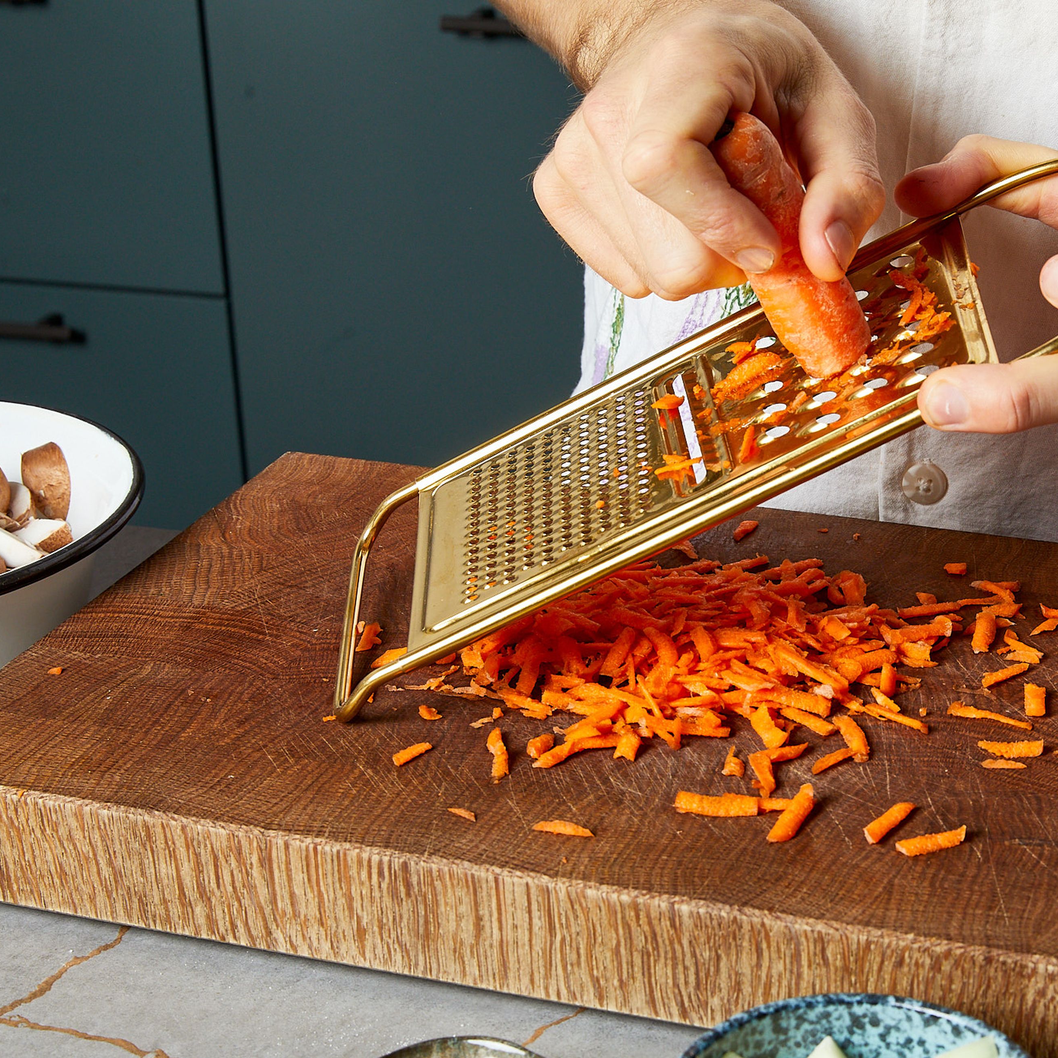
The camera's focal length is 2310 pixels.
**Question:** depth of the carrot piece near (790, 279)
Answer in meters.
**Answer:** 0.611

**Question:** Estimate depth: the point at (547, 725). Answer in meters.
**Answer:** 0.623

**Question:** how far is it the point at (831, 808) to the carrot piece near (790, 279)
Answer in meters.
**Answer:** 0.140

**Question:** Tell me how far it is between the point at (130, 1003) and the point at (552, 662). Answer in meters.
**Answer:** 0.151

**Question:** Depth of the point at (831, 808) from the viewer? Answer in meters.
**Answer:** 0.585

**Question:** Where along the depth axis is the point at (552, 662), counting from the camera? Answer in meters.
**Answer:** 0.650

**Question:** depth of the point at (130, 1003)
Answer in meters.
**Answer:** 0.567

